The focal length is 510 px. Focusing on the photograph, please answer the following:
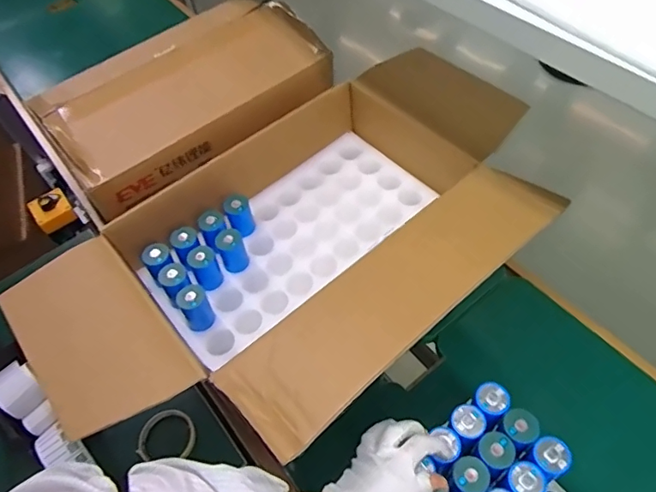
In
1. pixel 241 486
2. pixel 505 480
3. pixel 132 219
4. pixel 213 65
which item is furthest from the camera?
pixel 213 65

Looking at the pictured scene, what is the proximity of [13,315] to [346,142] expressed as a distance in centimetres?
58.4

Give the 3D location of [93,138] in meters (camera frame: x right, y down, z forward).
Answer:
(-0.389, -0.178, 0.837)

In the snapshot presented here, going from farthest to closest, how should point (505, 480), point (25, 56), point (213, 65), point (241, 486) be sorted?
point (25, 56), point (213, 65), point (505, 480), point (241, 486)

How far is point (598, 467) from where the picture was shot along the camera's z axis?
0.712 meters

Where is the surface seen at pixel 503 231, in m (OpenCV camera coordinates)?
(0.211, -0.017, 0.607)

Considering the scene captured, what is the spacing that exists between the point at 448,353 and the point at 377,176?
32.1 centimetres

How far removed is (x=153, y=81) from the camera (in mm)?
853

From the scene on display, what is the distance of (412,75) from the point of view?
0.846 m

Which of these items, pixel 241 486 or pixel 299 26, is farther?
pixel 299 26

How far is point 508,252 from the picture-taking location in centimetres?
58.9

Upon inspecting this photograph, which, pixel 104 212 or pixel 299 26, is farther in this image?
pixel 299 26

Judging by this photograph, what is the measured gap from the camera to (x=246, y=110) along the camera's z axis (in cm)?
85.8

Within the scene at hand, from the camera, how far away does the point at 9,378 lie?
828mm

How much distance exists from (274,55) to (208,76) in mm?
127

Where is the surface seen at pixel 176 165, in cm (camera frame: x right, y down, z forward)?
(-25.1, -13.4, 83.6)

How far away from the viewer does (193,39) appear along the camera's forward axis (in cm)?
92.4

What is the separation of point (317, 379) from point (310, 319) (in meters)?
0.082

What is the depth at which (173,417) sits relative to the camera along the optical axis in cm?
81.0

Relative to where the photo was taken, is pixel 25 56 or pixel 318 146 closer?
pixel 318 146

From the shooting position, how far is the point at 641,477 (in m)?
0.707

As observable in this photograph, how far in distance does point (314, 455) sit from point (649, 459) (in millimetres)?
479

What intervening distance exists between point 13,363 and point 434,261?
2.362 feet
